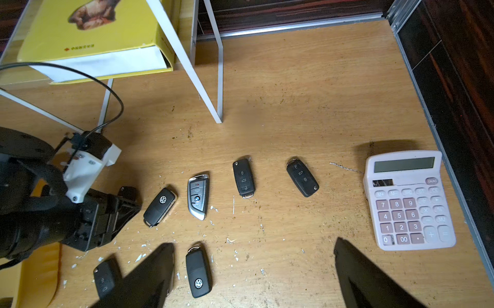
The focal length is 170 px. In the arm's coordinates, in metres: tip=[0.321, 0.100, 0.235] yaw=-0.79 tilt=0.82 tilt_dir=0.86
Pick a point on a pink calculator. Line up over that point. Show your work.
Pink calculator: pixel (408, 200)
Spot straight below the gripper: (261, 230)
Error right in the image ≈ 0.239 m
Error up in the image ≈ 0.045 m
Image right, in the arm's axes = (cos(yaw), sin(yaw)) = (cos(-0.79), sin(-0.79)) = (0.704, -0.710)
Image up, in the arm's axes = (-sin(yaw), cos(yaw)) = (0.710, 0.704)
Move = error right × image right + error up × image up = 0.239 × (0.704, -0.710) + 0.045 × (0.710, 0.704) = (0.200, -0.138) m
New position = tip + move = (0.321, 0.100) + (0.200, -0.138) = (0.521, -0.038) m
Distance to move = √(0.200² + (-0.138)²) = 0.243 m
Lined up to begin with (within 0.02 m)? 0.243 ≥ 0.02, so no
